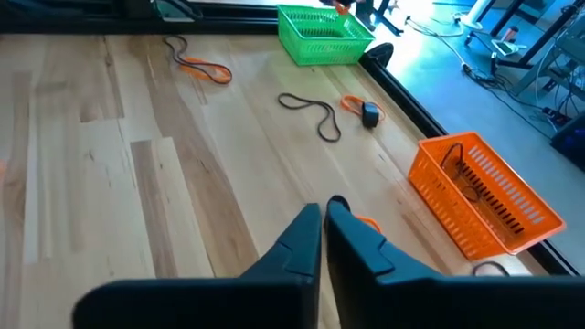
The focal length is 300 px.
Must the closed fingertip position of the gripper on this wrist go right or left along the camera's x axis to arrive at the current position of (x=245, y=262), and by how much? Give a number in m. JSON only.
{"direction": "left", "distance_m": 0.059}

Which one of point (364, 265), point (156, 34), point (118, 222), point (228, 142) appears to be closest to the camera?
point (364, 265)

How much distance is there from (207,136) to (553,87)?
3477mm

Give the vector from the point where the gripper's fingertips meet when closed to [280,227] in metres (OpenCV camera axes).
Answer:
(-0.029, 0.046, 0.194)

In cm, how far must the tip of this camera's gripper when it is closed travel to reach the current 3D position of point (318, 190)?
23.7

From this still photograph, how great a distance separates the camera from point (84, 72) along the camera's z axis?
1.222ft

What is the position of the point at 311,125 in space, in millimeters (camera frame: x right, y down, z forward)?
(18, -54, 414)

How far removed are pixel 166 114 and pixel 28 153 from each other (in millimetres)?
136

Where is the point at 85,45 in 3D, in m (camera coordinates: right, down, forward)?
(-0.296, -0.165, 0.405)

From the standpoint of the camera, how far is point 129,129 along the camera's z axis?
1.092ft

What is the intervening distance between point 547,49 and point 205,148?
3.525m

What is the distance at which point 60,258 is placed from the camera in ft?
0.773

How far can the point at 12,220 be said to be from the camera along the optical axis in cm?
24.4

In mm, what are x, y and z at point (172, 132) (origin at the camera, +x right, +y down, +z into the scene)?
(-148, -37, 346)

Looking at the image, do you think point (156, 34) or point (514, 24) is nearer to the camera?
point (156, 34)

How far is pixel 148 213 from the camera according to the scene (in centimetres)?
27.8

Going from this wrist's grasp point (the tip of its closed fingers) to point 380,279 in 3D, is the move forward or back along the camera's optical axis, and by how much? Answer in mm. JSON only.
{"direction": "back", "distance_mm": 53}

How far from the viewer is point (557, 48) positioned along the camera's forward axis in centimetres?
250.3

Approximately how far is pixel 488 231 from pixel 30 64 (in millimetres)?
559

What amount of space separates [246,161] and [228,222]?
0.082 metres

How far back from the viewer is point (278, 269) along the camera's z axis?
0.059 meters

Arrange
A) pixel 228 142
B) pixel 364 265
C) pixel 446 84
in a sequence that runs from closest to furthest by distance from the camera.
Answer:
1. pixel 364 265
2. pixel 228 142
3. pixel 446 84

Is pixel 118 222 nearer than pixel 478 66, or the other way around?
pixel 118 222

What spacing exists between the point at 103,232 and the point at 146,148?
0.335 ft

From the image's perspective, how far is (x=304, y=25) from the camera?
559 mm

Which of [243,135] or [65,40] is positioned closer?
[243,135]

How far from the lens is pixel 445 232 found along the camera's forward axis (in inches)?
13.87
